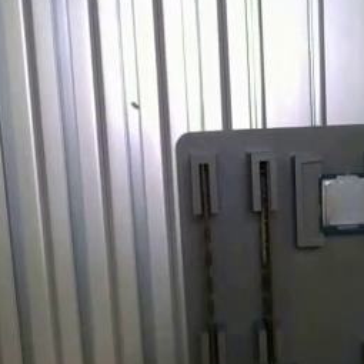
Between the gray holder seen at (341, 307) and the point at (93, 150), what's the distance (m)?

0.191 m

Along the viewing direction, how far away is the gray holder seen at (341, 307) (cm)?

36.0 cm

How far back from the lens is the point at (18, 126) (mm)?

366 mm

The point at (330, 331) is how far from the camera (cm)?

36.1 cm

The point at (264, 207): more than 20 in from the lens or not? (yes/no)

no

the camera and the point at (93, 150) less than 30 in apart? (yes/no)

yes

